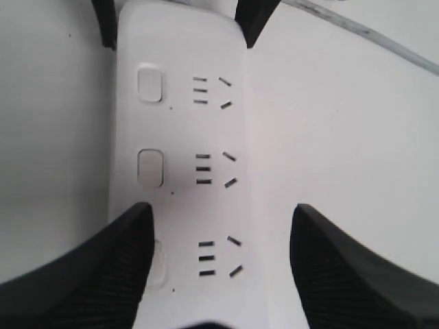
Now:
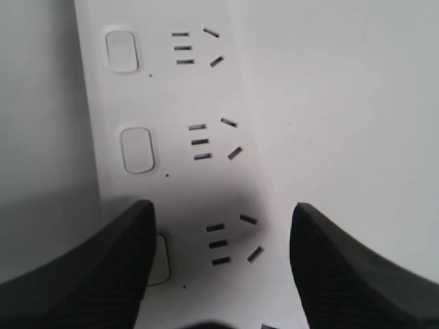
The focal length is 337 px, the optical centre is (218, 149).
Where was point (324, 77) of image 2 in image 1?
hidden
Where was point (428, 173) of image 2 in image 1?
hidden
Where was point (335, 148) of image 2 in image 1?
hidden
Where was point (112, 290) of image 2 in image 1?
on the gripper
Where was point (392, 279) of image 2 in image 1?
on the gripper
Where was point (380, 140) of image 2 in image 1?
hidden
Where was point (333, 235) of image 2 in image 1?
on the gripper
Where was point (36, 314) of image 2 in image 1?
on the gripper
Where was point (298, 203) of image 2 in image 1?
on the gripper
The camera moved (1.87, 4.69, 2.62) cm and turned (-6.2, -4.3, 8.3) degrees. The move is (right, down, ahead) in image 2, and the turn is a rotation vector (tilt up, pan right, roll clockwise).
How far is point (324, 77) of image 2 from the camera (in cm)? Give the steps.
Match in image 1: hidden, so can't triangulate
Depth by eye ≈ 18.5 cm
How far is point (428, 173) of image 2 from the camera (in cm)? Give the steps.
Match in image 1: hidden, so can't triangulate
Depth by eye ≈ 19.5 cm
